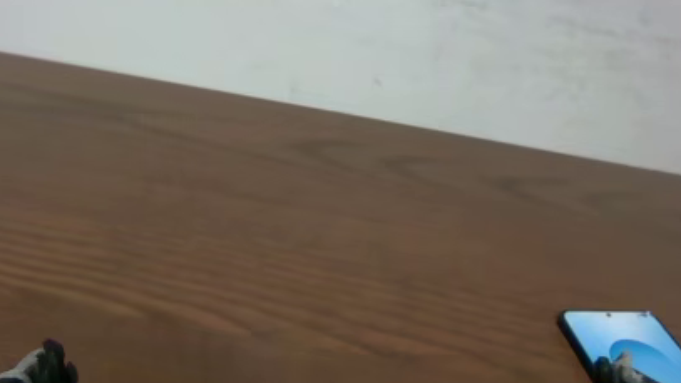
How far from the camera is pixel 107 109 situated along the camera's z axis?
1.741 ft

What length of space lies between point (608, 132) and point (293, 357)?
48.7cm

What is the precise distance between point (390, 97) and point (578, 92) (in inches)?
8.11

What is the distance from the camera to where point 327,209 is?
1.455ft

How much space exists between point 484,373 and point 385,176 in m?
0.23

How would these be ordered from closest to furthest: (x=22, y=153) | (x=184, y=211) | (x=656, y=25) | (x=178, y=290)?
(x=178, y=290), (x=184, y=211), (x=22, y=153), (x=656, y=25)

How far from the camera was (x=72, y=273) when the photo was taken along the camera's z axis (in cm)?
33.5

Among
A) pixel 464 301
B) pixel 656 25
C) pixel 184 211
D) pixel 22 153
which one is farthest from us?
pixel 656 25

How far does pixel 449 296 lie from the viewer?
37.8 cm

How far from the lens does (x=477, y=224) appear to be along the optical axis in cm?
46.6

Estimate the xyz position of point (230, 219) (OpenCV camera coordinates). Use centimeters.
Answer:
(-8.3, 2.2, 41.0)

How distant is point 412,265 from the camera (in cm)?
40.1

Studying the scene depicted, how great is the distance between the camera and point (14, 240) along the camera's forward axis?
0.35 metres

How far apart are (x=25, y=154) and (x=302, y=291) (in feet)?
0.87

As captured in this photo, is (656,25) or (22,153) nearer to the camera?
(22,153)

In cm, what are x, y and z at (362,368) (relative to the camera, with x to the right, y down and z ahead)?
(1.2, 10.2, 31.0)

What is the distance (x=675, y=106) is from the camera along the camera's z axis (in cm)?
60.6

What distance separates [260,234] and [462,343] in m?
0.16

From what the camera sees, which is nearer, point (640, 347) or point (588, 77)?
point (640, 347)

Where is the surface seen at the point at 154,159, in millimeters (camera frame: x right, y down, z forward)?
(-159, -27, 465)

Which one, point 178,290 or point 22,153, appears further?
point 22,153

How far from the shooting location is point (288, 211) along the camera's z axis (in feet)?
1.42

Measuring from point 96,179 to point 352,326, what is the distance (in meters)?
0.24
